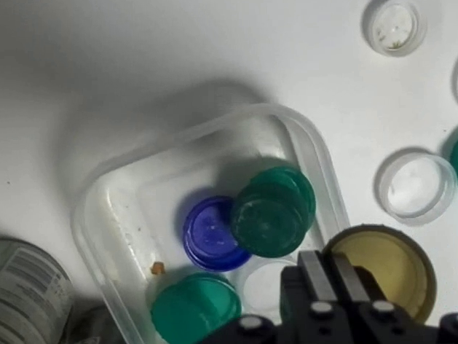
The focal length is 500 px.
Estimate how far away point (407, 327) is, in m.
0.119
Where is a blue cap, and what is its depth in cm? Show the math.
Pixel: (216, 253)
Edge pixels: (200, 201), (224, 271)
Apparent size = sqrt((224 - 200)^2 + (271 - 201)^2) = 74 px
True size ≈ 4.0 cm
Depth = focal length * true size / apparent size = 500 * 4.0 / 74 = 27.0 cm
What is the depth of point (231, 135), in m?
0.255
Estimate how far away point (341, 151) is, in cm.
26.4
